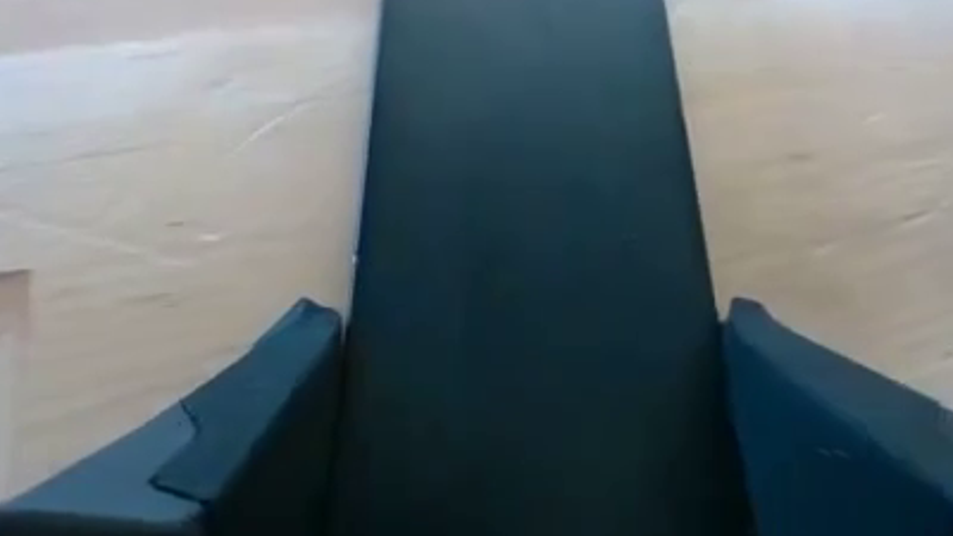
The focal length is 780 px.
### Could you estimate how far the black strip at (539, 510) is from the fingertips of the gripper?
0.028 m

